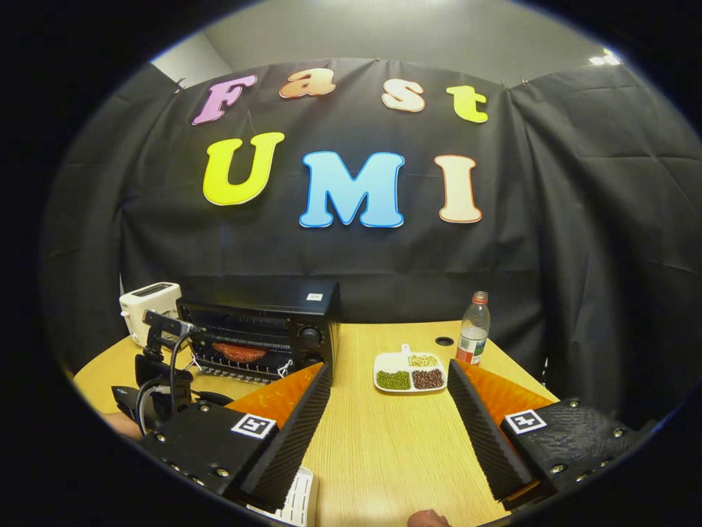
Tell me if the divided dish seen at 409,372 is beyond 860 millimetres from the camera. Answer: No.
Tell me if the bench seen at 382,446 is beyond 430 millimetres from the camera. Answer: No.
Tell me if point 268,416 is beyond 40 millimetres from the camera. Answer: Yes.
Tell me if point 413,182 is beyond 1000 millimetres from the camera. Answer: No.
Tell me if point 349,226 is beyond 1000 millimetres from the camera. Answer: No.
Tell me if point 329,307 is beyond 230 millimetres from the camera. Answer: Yes.
